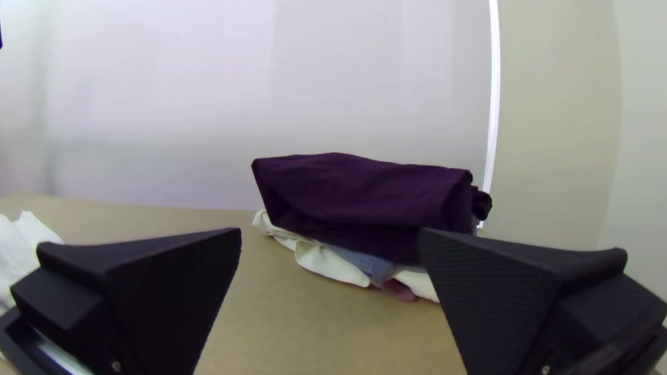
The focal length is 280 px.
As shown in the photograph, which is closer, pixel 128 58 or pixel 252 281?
pixel 252 281

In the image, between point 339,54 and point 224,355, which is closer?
point 224,355

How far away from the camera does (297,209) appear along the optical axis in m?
0.346

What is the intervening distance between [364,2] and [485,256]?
2.142ft

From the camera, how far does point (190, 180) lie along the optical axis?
0.613 meters

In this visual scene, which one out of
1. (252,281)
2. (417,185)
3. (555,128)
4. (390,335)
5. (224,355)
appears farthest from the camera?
(555,128)

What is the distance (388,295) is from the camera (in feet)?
1.007

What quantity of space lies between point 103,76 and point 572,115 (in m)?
1.140

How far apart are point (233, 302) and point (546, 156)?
0.679 meters

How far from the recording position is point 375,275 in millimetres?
287

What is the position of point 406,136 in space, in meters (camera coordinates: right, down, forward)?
(0.177, -0.122, 0.652)

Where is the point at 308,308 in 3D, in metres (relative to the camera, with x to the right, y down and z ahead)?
(-0.027, 0.132, 0.284)

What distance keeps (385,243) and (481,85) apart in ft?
1.966

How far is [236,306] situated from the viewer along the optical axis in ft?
0.902

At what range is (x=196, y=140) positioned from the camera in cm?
59.1

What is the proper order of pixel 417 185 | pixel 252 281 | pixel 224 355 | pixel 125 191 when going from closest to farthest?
pixel 224 355, pixel 417 185, pixel 252 281, pixel 125 191

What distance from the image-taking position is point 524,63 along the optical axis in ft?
1.724

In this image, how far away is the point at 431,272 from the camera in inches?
3.78

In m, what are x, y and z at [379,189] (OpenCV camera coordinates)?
(0.052, 0.002, 0.315)

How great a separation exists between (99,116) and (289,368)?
750mm

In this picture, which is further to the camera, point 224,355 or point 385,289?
point 385,289

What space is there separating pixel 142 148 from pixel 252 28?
1.301ft

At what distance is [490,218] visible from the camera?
2.342ft
